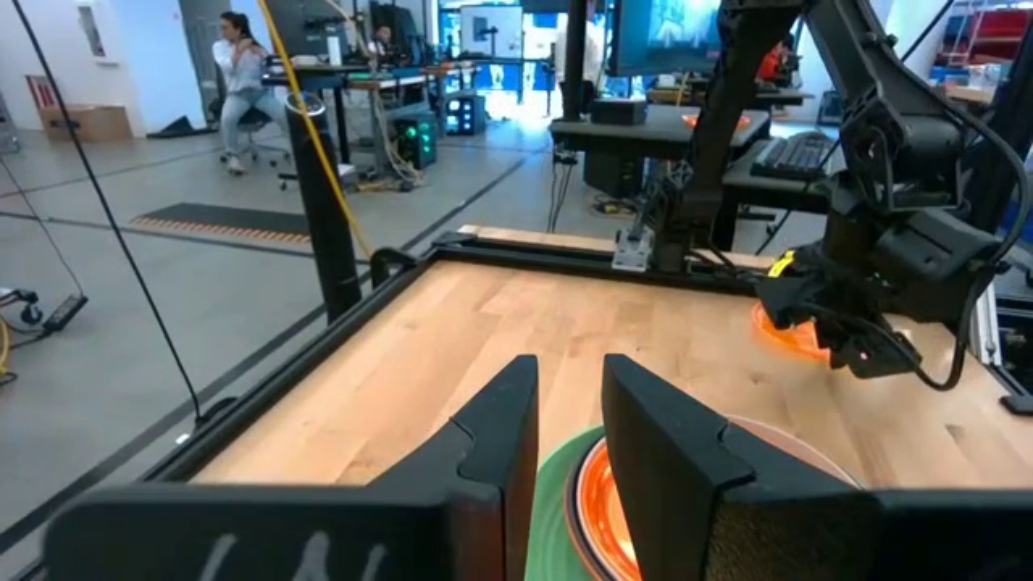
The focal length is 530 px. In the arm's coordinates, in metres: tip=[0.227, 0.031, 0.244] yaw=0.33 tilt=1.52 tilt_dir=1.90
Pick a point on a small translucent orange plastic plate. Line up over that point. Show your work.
Small translucent orange plastic plate: pixel (598, 525)
Spot straight below the gripper: below the picture
Error right in the picture: about 0.043 m
Error up in the picture: about 0.157 m
Picture right, in the arm's axes = (cos(yaw), sin(yaw)) = (cos(0.33), sin(0.33)) = (0.946, 0.324)
Picture up, in the arm's axes = (-sin(yaw), cos(yaw)) = (-0.324, 0.946)
Move = error right * picture right + error up * picture up = 0.043 * (0.946, 0.324) + 0.157 * (-0.324, 0.946) = (-0.010, 0.162) m
Goal = tip + move = (0.227, 0.031) + (-0.010, 0.162) = (0.217, 0.193) m
Distance to move = sqrt((-0.010)^2 + 0.162^2) = 0.162 m
Lined up before moving (within 0.02 m)? 0.162 >= 0.02, so no
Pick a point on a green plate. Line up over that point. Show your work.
Green plate: pixel (551, 547)
Spot straight below the gripper: below the picture
Error right in the picture: about 0.014 m
Error up in the picture: about 0.144 m
Picture right, in the arm's axes = (cos(yaw), sin(yaw)) = (cos(0.33), sin(0.33)) = (0.946, 0.324)
Picture up, in the arm's axes = (-sin(yaw), cos(yaw)) = (-0.324, 0.946)
Move = error right * picture right + error up * picture up = 0.014 * (0.946, 0.324) + 0.144 * (-0.324, 0.946) = (-0.033, 0.141) m
Goal = tip + move = (0.227, 0.031) + (-0.033, 0.141) = (0.194, 0.172) m
Distance to move = sqrt((-0.033)^2 + 0.141^2) = 0.145 m
Lined up before moving (within 0.02 m)? 0.145 >= 0.02, so no
